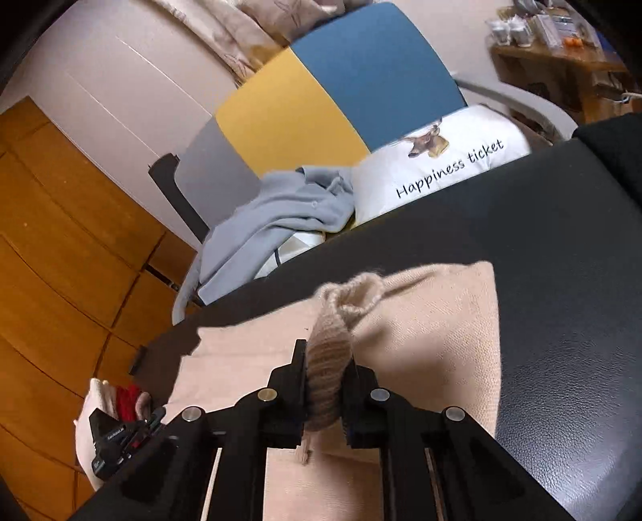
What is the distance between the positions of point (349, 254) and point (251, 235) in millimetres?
480

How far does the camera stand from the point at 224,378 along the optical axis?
0.940 feet

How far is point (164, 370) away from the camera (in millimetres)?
518

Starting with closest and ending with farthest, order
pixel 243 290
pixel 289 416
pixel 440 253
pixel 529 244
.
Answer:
pixel 289 416 < pixel 529 244 < pixel 440 253 < pixel 243 290

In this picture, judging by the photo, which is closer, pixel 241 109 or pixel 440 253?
pixel 440 253

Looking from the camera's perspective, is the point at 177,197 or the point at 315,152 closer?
the point at 315,152

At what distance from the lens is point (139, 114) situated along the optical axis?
789 millimetres

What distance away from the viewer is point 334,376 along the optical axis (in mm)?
91

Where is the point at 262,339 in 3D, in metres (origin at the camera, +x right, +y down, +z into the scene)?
(-0.069, 0.072, 0.286)

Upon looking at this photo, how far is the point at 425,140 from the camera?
1.589 ft

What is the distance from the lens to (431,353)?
16.5 centimetres

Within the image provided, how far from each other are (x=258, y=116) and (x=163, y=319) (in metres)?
1.10

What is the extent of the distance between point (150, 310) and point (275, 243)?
0.92 m

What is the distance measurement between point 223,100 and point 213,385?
111.3 cm

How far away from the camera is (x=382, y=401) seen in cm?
7.5

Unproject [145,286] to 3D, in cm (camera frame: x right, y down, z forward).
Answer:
(-96.4, 3.7, 111.8)

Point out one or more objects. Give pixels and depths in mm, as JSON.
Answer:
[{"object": "grey-blue garment", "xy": [277, 217], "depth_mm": 690}, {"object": "beige knit sweater", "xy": [433, 329], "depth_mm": 175}]

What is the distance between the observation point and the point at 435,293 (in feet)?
0.64
